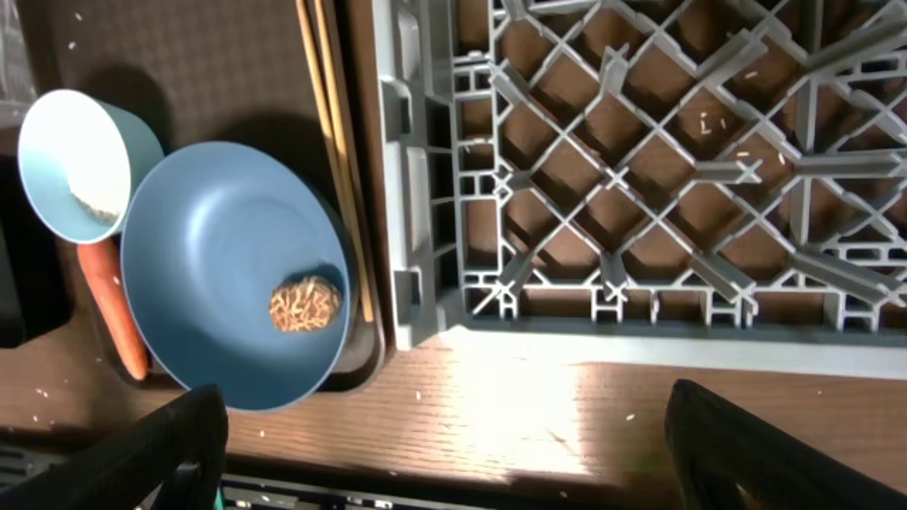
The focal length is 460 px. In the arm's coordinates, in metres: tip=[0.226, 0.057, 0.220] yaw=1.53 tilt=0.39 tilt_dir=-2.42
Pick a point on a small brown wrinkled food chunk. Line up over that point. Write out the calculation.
Small brown wrinkled food chunk: at (306, 302)
Spot straight below the gripper: (543, 257)
Gap right in the picture ≈ -0.171 m
Gap up in the picture ≈ -0.040 m
Picture right, in the arm's axes = (cos(yaw), sin(yaw)) = (cos(1.53), sin(1.53)) = (0.041, 0.999)
Picture up, in the arm's axes = (-sin(yaw), cos(yaw)) = (-0.999, 0.041)
Move = gap right * picture right + gap up * picture up = -0.171 * (0.041, 0.999) + (-0.040) * (-0.999, 0.041) = (0.033, -0.172) m
Target = tip + move = (0.226, 0.057) + (0.033, -0.172) = (0.259, -0.115) m
Distance to move = sqrt(0.033^2 + (-0.172)^2) = 0.175 m
Lined up to begin with (within 0.02 m)? 0.175 >= 0.02, so no
